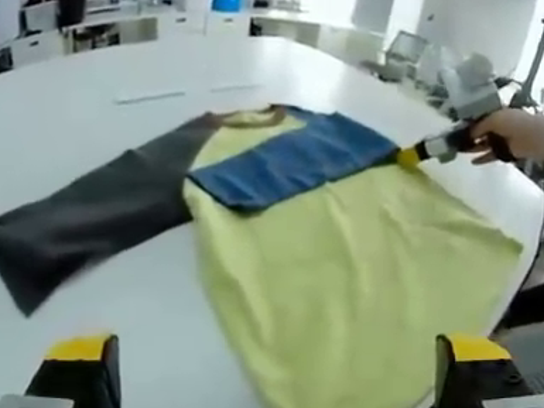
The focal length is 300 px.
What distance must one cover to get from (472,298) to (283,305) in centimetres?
17.7

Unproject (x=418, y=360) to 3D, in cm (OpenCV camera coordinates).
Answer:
(10.4, 11.0, 17.3)

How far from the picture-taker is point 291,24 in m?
2.771

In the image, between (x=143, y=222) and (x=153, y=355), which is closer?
(x=153, y=355)

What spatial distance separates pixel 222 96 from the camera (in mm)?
521

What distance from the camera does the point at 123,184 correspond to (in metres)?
0.268

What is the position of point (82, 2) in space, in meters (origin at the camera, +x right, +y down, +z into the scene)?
(-1.389, -1.499, 1.502)

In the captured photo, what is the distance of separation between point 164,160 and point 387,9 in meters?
4.231

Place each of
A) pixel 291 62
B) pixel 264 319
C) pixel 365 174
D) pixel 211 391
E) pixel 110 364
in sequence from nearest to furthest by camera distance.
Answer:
pixel 110 364 < pixel 211 391 < pixel 264 319 < pixel 365 174 < pixel 291 62

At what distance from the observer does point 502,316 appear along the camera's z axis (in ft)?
0.697

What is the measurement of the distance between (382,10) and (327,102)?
12.860 feet

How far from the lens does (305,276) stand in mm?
218

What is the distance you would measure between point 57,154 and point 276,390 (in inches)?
14.81

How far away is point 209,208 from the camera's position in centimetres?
25.0

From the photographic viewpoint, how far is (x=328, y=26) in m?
2.716

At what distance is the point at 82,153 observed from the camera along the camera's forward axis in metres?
0.331

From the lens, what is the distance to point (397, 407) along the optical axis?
0.147 m

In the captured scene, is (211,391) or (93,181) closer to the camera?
(211,391)

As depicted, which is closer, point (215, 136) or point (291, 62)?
point (215, 136)

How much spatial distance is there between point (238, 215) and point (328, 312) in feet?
0.373

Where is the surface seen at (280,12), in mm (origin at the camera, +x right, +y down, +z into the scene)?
(95, -2308, 3082)

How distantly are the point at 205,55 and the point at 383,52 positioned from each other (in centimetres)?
331.5

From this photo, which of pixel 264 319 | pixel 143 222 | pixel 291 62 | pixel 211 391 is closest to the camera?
pixel 211 391
